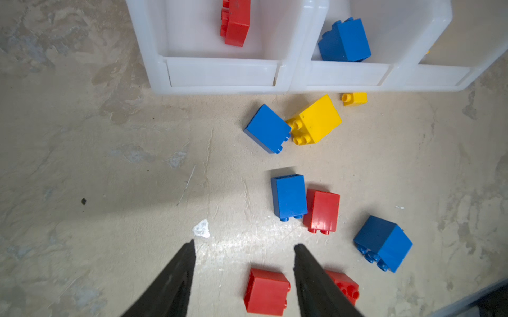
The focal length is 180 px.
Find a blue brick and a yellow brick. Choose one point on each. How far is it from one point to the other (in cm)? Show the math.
Blue brick: pixel (381, 241), depth ≈ 19.2 cm
Yellow brick: pixel (314, 122), depth ≈ 17.6 cm
Offset in the image plane ≈ 14.2 cm
Depth offset = 19.2 − 17.6 = 1.6 cm
Straight-line distance = √(offset in the image plane² + depth offset²) = √(14.2² + 1.6²) = 14.3 cm
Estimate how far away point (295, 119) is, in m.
0.183
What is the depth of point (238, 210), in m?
0.188
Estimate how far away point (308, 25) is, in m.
0.131
